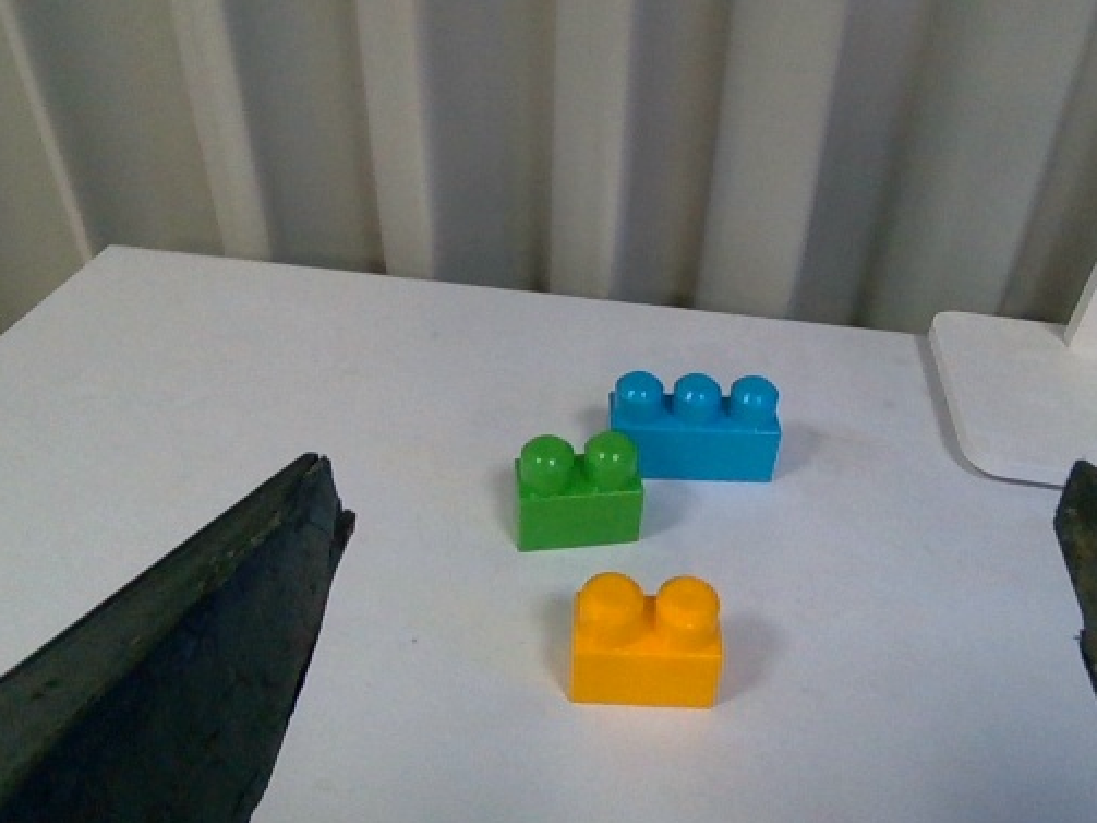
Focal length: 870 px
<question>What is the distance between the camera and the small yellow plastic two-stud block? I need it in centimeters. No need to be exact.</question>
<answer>about 36 cm</answer>
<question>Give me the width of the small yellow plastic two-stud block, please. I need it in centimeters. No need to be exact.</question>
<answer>about 6 cm</answer>
